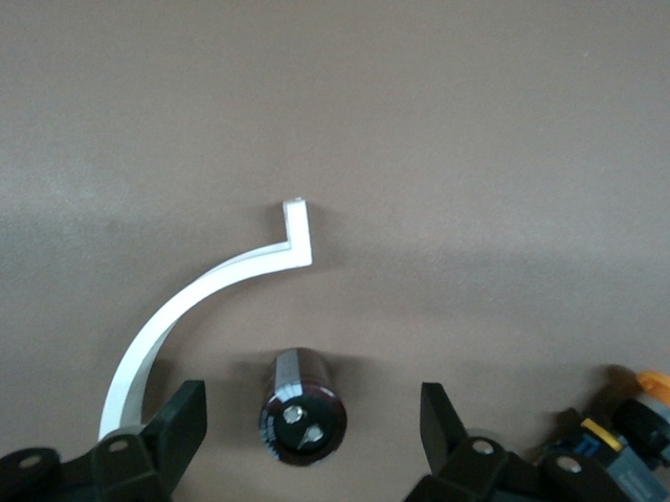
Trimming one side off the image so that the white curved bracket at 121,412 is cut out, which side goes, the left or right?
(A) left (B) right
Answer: (A) left
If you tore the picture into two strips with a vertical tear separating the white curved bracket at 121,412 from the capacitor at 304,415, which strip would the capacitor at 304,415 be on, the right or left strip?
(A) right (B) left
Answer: (A) right
